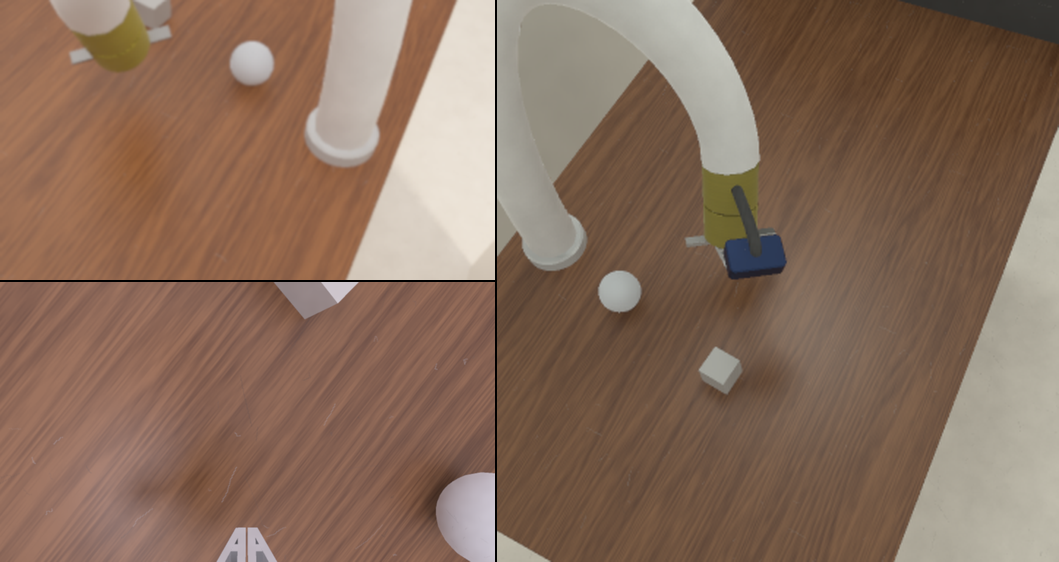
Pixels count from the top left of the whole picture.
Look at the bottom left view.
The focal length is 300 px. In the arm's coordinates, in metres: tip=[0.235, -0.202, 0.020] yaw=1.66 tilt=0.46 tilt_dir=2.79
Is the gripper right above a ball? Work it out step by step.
Ball: at (469, 516)
Where the gripper would land: (232, 496)
Error right in the image ≈ 0.129 m
Error up in the image ≈ -0.009 m
Image right, in the arm's axes = (cos(yaw), sin(yaw)) = (cos(1.66), sin(1.66)) = (-0.089, 0.996)
Image up, in the arm's axes = (-sin(yaw), cos(yaw)) = (-0.996, -0.089)
Move = error right × image right + error up × image up = 0.129 × (-0.089, 0.996) + (-0.009) × (-0.996, -0.089) = (-0.003, 0.129) m
New position = tip + move = (0.235, -0.202) + (-0.003, 0.129) = (0.232, -0.073) m
Distance to move = √((-0.003)² + 0.129²) = 0.129 m
Lined up (within 0.02 m)? 0.129 ≥ 0.02, so no
